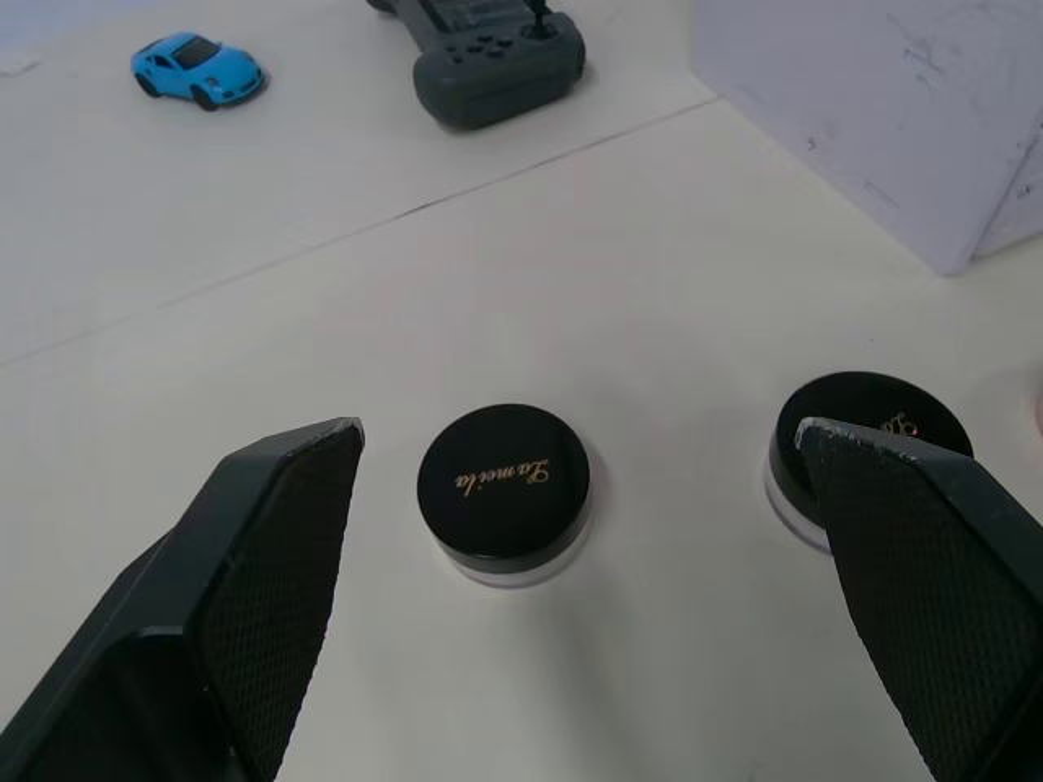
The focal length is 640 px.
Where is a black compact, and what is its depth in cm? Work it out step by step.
Position in the image: (506, 476)
Edges: (504, 404), (504, 585)
Span in the image = 585 - 404 = 181 px
Physical span ~ 5.4 cm
Depth = focal length * physical span / span in the image = 640 * 5.4 / 181 = 19.1 cm
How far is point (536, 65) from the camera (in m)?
0.33
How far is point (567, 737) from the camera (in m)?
0.16
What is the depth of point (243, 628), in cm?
6.2
